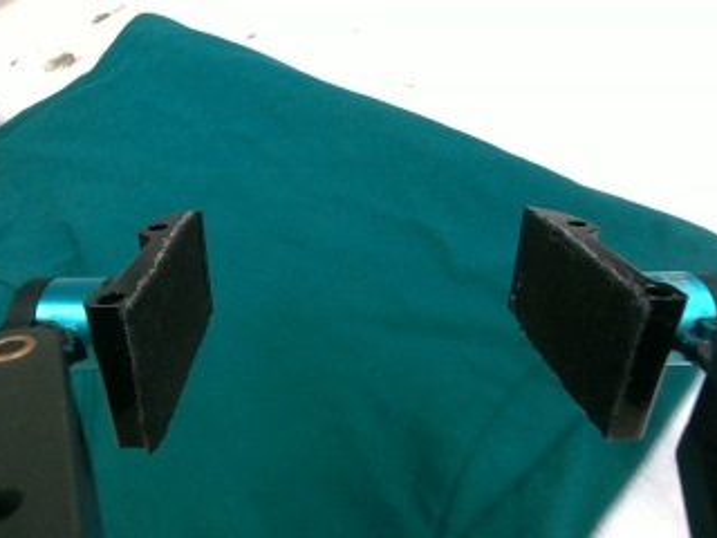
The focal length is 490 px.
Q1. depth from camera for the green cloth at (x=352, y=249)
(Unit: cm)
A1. 19.5

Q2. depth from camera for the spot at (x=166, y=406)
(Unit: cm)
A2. 8.7

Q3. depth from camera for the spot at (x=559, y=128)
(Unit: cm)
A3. 23.2

